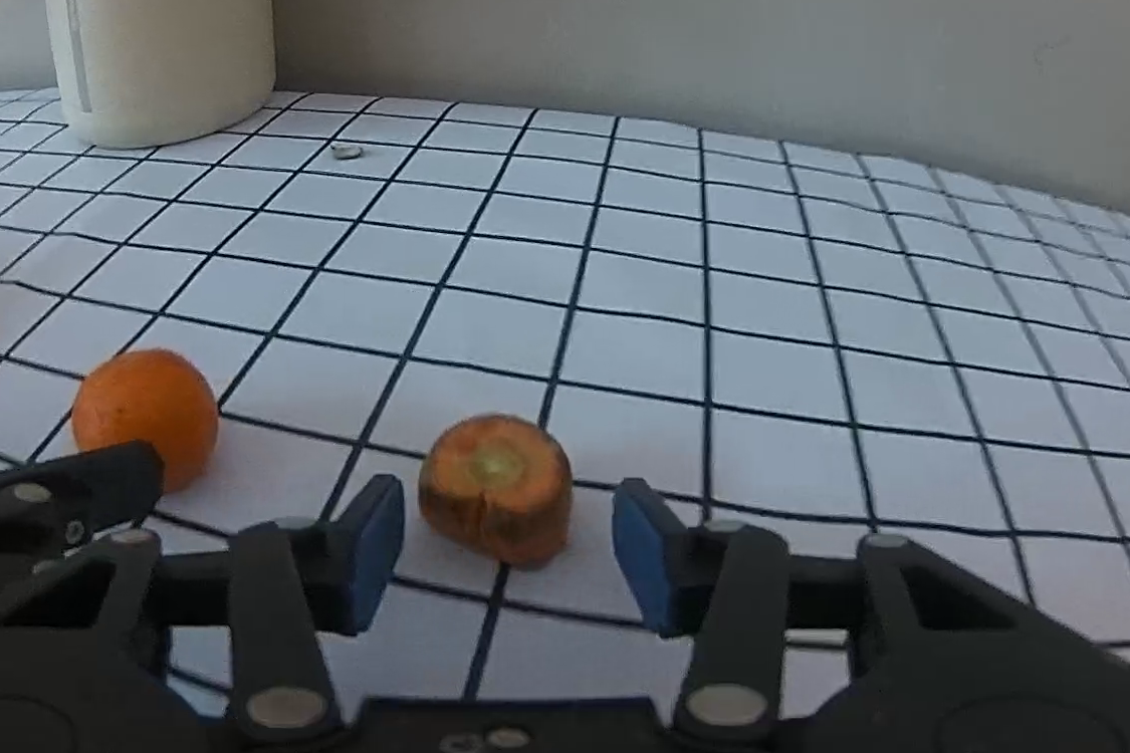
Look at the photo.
**Find the true width of the peeled fruit at pixel (496, 483).**
3.5 cm

**Find the distance between the round orange fruit at pixel (151, 397) and the camera.**
17.0 cm

